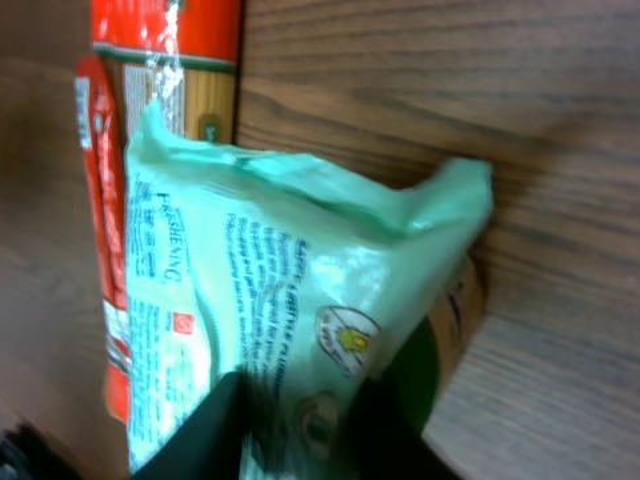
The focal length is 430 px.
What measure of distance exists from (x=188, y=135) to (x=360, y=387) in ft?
0.490

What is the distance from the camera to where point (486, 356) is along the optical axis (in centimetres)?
17.1

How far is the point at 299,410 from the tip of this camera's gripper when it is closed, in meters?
0.010

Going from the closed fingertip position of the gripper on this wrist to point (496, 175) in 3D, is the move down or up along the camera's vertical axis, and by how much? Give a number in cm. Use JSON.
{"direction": "up", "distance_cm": 5.7}

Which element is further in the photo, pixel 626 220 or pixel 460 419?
pixel 460 419

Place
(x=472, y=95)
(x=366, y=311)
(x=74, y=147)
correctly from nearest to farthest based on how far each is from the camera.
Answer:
(x=366, y=311), (x=472, y=95), (x=74, y=147)

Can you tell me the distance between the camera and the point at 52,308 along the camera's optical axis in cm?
35.1

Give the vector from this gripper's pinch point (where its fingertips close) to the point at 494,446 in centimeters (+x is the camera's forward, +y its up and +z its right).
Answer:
(8.3, -4.9, 7.4)

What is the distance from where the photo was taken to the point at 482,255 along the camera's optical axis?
163 mm

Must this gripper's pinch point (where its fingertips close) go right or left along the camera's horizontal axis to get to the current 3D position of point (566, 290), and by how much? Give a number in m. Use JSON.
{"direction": "right", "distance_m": 0.089}

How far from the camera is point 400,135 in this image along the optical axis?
0.556 feet

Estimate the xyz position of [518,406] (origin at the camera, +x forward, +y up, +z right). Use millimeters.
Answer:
(169, -64, 76)

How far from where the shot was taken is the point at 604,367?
15.1 centimetres

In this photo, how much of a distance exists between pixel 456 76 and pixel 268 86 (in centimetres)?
8.4

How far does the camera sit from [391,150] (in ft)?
0.567

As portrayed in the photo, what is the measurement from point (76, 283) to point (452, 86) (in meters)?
0.299

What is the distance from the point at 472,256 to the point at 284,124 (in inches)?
3.90

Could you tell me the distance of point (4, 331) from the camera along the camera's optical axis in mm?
415

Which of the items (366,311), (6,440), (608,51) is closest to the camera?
(366,311)

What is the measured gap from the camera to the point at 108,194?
0.206 m

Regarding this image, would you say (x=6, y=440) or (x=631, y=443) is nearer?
(x=631, y=443)

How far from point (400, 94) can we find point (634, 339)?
11.6 cm

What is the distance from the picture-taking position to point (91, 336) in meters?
0.327

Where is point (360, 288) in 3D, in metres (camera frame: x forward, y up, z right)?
(0.082, -0.009, 0.008)

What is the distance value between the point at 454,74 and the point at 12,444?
521 millimetres

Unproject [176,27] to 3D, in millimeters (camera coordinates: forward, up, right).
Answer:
(176, 89, -60)

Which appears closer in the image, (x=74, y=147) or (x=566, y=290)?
(x=566, y=290)
